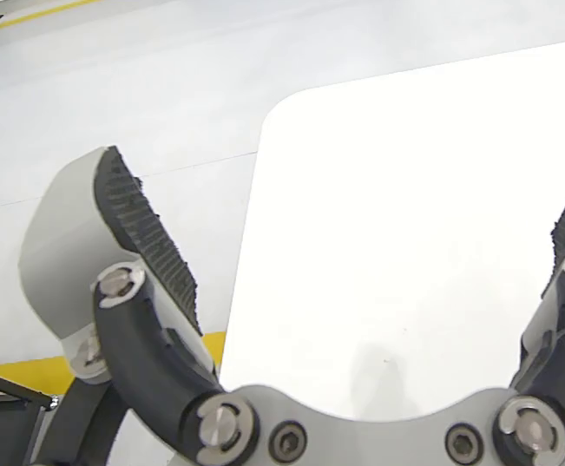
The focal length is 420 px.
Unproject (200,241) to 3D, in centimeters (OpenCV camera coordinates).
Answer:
(-23.0, 2.1, 129.3)

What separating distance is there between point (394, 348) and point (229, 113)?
142.8cm

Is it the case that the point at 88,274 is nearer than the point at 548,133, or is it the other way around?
the point at 88,274

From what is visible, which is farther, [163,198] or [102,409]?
[163,198]

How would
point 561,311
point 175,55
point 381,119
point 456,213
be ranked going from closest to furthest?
point 561,311 < point 456,213 < point 381,119 < point 175,55

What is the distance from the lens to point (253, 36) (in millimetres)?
1816

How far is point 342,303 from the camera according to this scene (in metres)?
0.293

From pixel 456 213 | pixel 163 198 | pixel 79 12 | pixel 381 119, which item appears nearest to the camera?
pixel 456 213

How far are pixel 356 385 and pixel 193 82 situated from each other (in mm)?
1719

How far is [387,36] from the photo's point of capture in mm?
1503

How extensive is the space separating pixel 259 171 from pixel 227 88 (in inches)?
54.36

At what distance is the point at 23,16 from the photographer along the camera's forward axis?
111.04 inches

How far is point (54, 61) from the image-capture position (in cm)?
227.2

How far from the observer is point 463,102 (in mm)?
353

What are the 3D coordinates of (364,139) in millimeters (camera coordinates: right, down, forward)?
(74, -84, 371)

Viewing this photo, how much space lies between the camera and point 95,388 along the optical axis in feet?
0.312

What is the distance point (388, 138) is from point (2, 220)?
1.687 metres

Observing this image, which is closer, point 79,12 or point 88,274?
point 88,274

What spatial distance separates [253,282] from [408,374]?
0.129 m

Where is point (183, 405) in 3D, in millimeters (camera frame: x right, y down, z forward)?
(-15, 27, 76)

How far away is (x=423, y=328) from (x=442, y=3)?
1691 millimetres

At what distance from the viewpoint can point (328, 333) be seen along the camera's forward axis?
0.286 metres

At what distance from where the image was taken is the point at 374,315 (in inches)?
11.06
